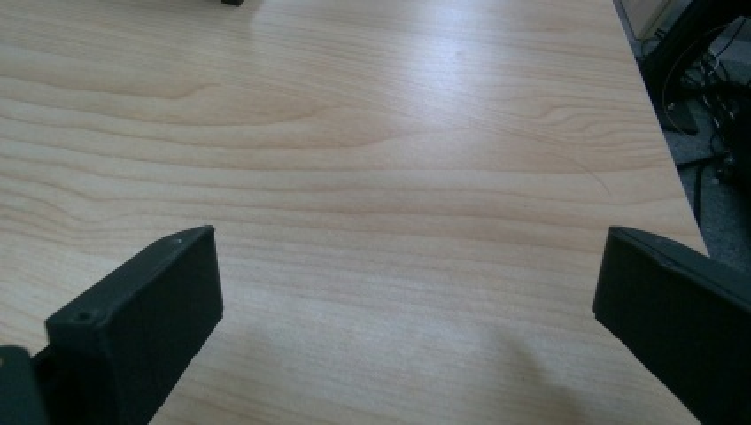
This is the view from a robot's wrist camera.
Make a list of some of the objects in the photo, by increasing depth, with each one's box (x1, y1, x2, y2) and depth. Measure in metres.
1. black cable: [693, 163, 708, 228], 1.070 m
2. black cable: [701, 62, 714, 89], 1.277 m

